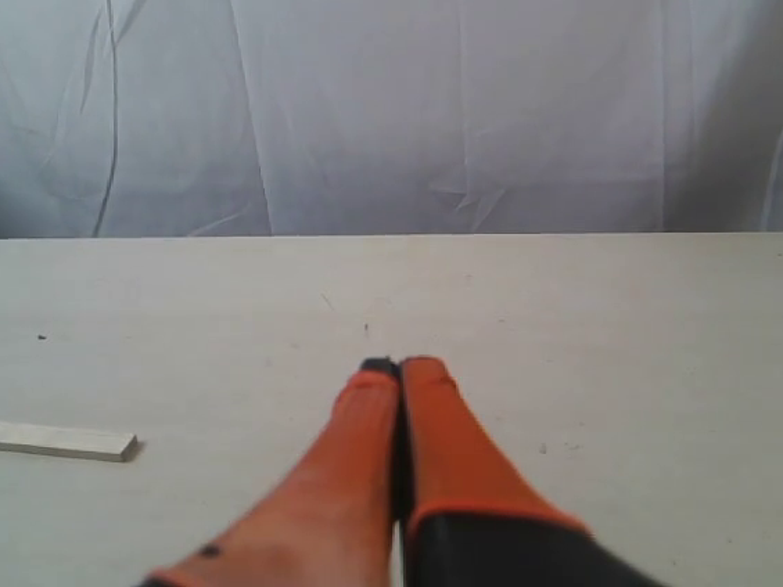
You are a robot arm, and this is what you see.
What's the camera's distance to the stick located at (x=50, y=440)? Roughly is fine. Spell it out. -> Forty-five centimetres.
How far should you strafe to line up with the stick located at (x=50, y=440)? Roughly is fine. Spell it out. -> Twenty-three centimetres to the left.
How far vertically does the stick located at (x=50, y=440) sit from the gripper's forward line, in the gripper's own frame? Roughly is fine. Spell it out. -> Twenty-one centimetres down.
